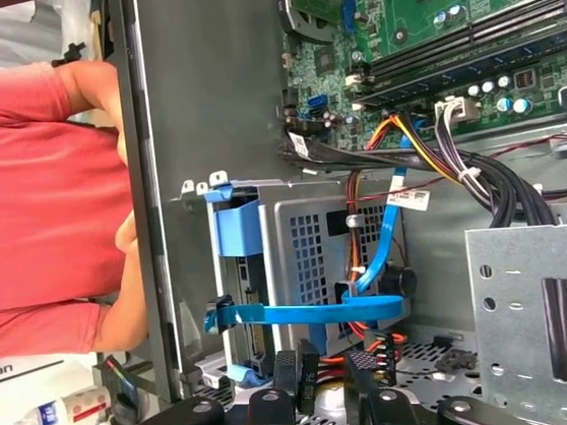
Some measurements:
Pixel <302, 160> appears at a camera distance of 292 mm.
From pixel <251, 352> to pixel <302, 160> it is 137 mm.
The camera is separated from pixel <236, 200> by 232 mm.
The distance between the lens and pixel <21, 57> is 2386 mm.
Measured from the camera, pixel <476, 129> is 259 mm away.
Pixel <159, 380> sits 274 mm from the camera.
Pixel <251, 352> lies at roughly 229 mm from the camera.
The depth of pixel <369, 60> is 312 mm.
